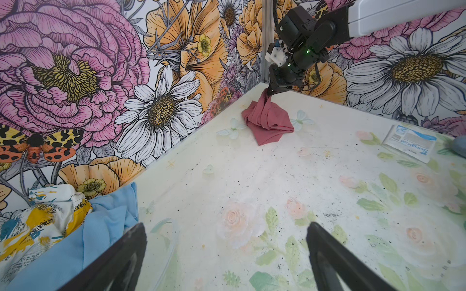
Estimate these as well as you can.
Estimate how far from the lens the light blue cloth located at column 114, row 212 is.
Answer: about 15.9 inches
